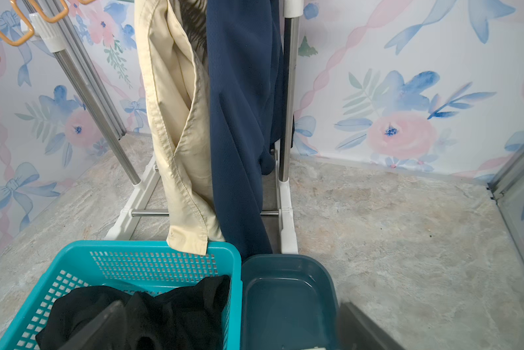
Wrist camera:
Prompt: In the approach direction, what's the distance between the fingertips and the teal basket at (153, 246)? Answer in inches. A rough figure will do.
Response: 10 inches along the approach axis.

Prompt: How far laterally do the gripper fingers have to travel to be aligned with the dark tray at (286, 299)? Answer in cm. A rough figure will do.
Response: About 9 centimetres right, I think.

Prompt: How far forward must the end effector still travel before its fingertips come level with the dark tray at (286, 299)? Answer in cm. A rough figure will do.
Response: That'd be 22 centimetres.

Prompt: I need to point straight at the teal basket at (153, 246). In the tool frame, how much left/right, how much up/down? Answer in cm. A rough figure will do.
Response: The gripper should go 15 centimetres left and 18 centimetres down.

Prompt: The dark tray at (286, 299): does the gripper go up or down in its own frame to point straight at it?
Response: To aim directly at the dark tray at (286, 299), the end effector must shift, in its own frame, down.

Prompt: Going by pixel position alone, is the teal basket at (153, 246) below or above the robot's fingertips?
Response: In the frame, the teal basket at (153, 246) is above the robot's fingertips.

